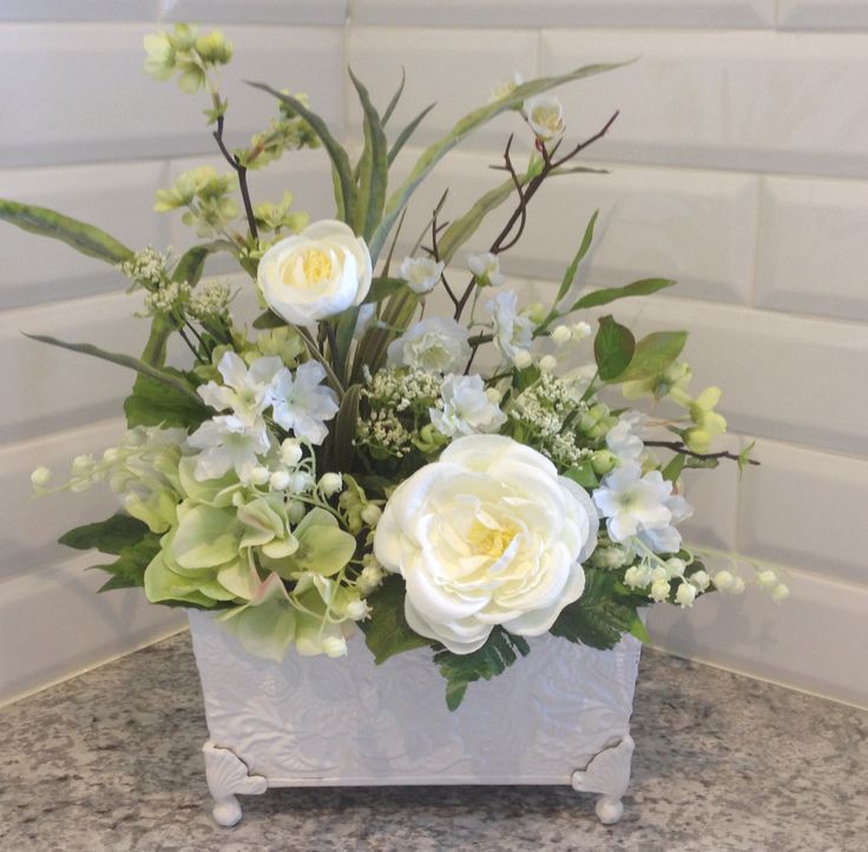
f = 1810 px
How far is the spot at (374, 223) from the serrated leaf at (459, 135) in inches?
2.5 inches
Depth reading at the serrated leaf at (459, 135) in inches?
35.0 inches
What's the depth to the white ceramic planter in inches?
36.7 inches
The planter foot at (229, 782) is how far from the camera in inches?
37.4 inches
